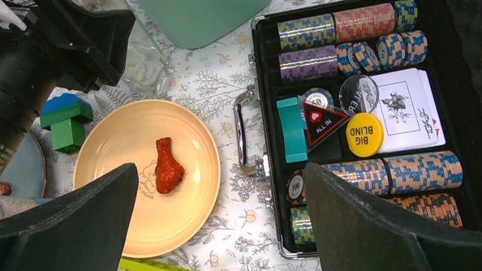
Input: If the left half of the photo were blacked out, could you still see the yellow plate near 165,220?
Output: no
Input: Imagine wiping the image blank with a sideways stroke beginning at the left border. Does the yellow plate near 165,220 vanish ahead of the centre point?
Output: yes
